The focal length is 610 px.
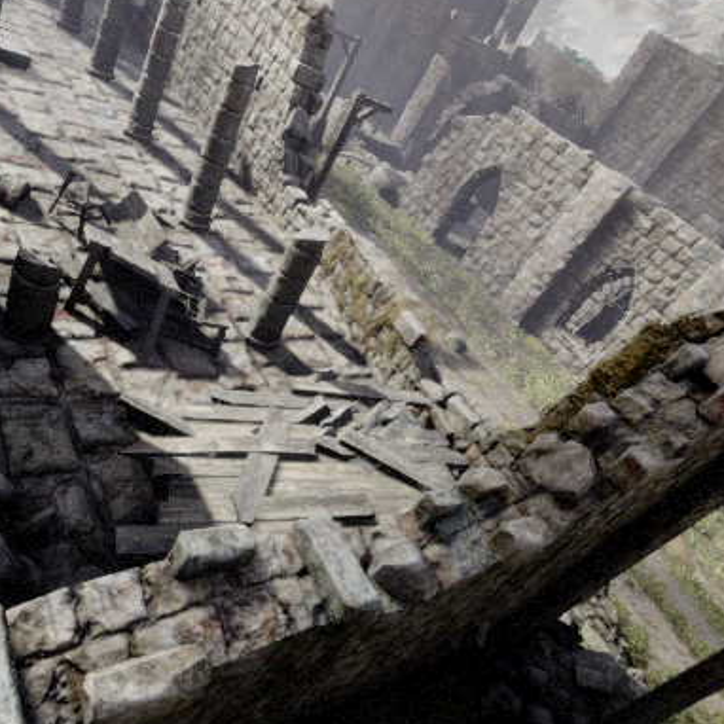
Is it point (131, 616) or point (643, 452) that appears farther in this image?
point (643, 452)

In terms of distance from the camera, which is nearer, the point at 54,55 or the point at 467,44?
the point at 54,55

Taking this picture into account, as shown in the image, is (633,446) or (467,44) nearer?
(633,446)

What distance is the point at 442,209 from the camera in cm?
2628

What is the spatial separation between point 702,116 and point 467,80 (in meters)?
16.1

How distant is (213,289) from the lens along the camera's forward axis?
1116 centimetres

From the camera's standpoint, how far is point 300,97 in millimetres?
14296

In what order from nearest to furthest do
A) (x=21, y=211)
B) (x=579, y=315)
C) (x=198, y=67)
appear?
(x=21, y=211) → (x=198, y=67) → (x=579, y=315)

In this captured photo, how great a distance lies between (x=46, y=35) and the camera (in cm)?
1702

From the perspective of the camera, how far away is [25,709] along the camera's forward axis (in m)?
3.20

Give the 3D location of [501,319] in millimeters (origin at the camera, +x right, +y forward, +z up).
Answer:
(5105, 23252, 1517)

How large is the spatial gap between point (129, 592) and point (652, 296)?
2000 centimetres

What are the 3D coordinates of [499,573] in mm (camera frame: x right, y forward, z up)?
(1317, 5900, -2067)

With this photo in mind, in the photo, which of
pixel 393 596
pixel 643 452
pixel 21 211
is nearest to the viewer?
pixel 393 596

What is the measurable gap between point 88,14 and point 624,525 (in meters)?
22.6

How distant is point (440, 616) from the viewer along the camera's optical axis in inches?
240

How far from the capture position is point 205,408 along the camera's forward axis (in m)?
8.46

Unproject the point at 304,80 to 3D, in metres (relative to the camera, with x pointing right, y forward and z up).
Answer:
(-1.36, 14.08, 6.33)

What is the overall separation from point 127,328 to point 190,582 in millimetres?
5619

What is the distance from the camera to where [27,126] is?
12233mm

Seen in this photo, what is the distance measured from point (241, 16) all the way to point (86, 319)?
35.7 feet

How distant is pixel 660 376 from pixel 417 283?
15489mm

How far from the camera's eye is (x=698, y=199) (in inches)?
1504
